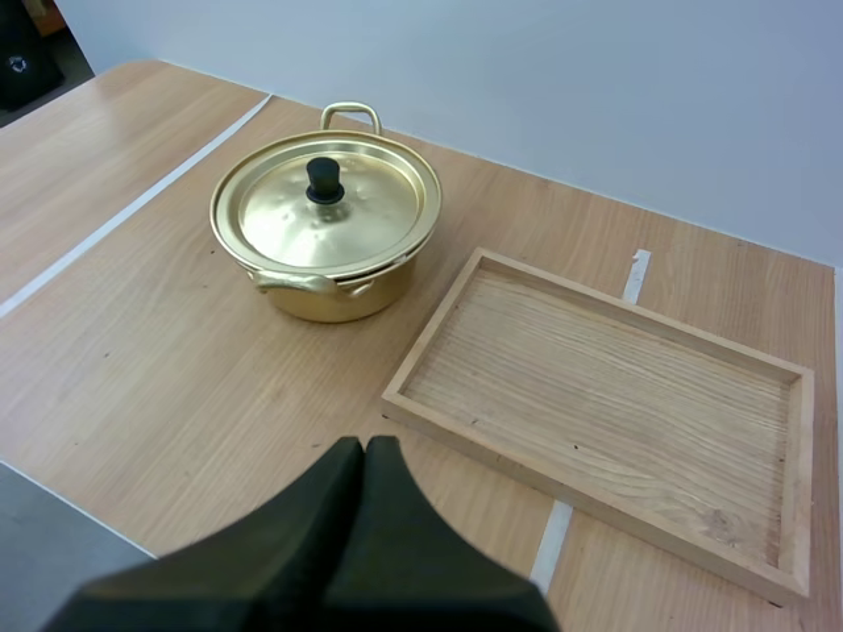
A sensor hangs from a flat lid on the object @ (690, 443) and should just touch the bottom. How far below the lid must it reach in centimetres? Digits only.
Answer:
1.6
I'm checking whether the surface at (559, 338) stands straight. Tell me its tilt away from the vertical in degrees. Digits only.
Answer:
90
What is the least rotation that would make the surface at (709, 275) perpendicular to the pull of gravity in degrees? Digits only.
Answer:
0
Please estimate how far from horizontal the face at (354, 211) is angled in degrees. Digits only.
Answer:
6
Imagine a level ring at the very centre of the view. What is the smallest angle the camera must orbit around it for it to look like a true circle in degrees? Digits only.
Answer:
38
